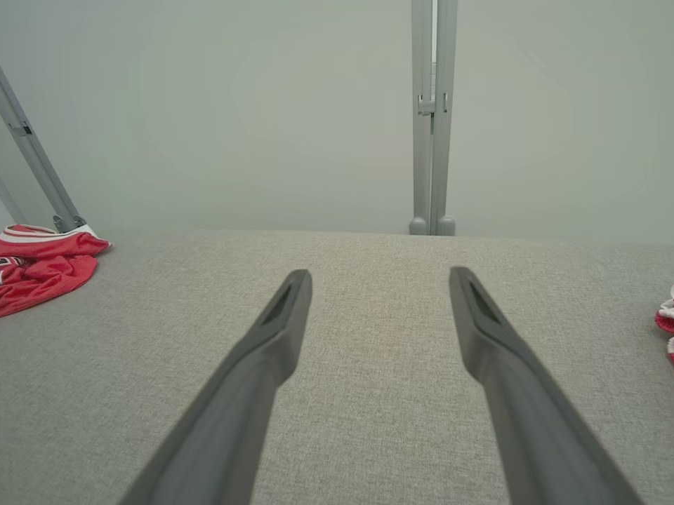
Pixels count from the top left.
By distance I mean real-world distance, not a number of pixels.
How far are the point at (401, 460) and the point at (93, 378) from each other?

269 millimeters.

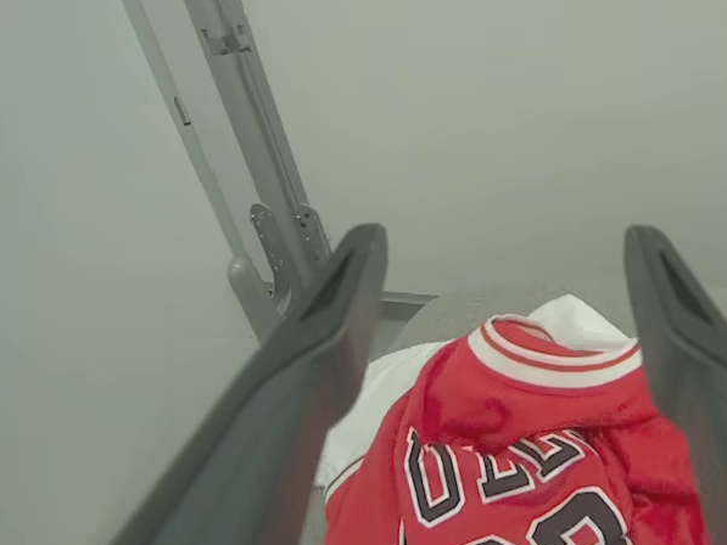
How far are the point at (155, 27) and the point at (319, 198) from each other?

293 millimeters.

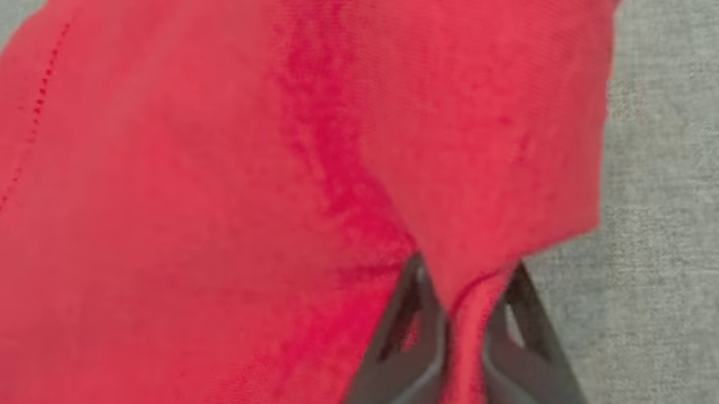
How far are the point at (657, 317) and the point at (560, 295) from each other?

23 millimeters.

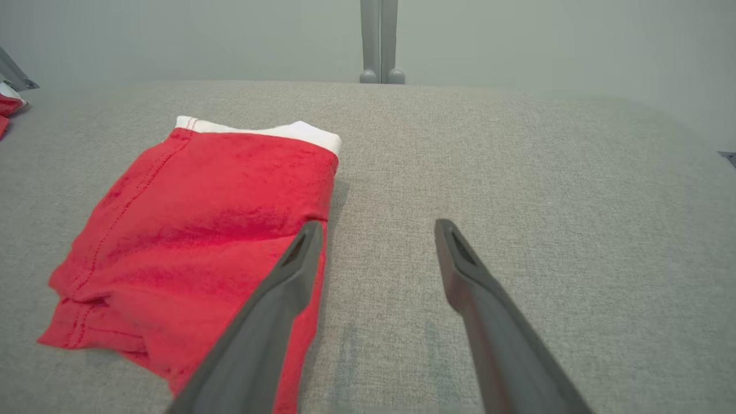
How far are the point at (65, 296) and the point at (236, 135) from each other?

137 millimeters.

